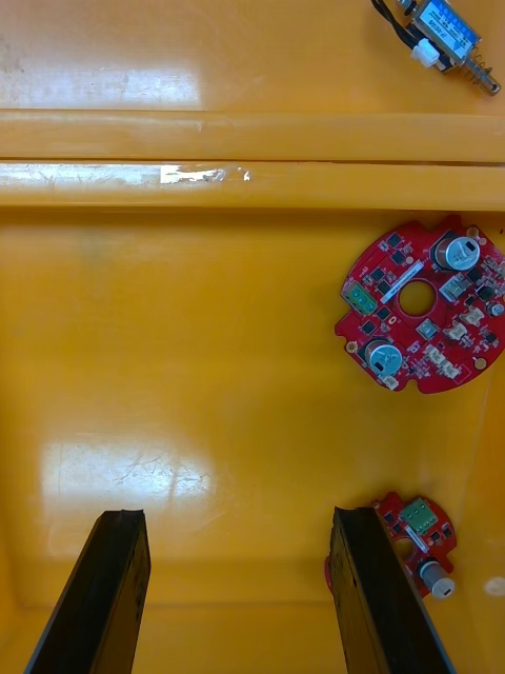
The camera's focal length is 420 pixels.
| the spot at pixel (264, 638) rearward offset from the spot at pixel (29, 265) (cm) | 6 |
| range to the spot at pixel (127, 16) (cm) | 18 |
| the spot at pixel (355, 479) or the spot at pixel (173, 224) in front | spot at pixel (173, 224) |
| depth at the spot at pixel (163, 461) (cm) | 25 |
| camera range to the spot at pixel (91, 401) (cm) | 24 |
| the spot at pixel (173, 224) to the spot at pixel (355, 479) straight line (cm) | 19 |
